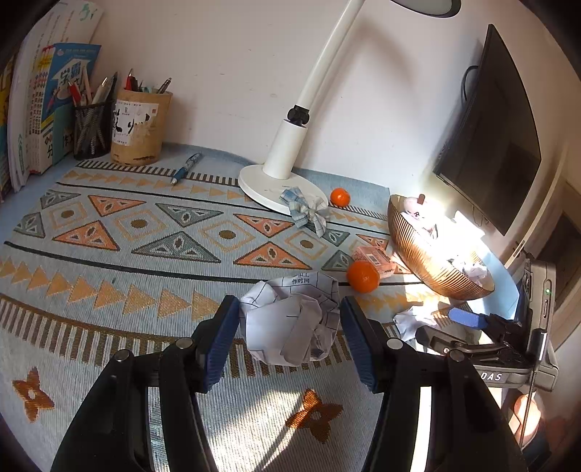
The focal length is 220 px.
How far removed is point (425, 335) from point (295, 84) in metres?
0.440

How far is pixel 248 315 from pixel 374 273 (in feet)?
0.574

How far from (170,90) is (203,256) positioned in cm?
32.9

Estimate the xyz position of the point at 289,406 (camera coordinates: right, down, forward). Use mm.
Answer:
(1, 111, 121)

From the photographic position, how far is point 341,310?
11.3 centimetres

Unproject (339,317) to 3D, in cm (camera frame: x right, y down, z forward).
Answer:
(2.8, 4.0, 11.4)

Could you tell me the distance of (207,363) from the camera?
0.067 meters

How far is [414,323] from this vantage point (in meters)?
0.212

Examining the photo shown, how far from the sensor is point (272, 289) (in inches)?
4.51

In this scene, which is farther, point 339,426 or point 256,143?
point 256,143

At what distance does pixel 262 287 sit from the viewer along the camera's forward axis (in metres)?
0.116

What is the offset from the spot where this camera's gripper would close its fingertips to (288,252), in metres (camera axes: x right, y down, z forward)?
(0.000, -0.023, 0.126)

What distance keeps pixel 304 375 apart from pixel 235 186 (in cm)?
28.6

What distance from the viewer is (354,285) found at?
234mm

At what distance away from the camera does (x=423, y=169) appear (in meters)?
0.546

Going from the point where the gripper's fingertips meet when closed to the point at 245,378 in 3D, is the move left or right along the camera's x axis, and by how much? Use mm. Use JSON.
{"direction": "left", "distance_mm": 28}

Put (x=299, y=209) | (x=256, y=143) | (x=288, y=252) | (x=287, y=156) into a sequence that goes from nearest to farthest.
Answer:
(x=288, y=252) → (x=299, y=209) → (x=287, y=156) → (x=256, y=143)

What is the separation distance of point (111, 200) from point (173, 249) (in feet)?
0.394

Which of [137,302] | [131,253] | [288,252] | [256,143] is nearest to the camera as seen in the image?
[137,302]

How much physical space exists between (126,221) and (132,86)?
0.228m

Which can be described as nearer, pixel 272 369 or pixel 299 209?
pixel 272 369

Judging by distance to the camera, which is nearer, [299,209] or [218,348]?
[218,348]

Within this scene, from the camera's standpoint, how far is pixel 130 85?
0.213 m

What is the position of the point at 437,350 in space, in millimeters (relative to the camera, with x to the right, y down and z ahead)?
(133, 97, 150)

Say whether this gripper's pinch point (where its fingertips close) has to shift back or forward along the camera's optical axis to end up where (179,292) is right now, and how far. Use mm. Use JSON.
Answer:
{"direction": "forward", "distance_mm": 31}

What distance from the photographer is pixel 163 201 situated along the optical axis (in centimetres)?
24.4

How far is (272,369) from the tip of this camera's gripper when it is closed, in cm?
5.8
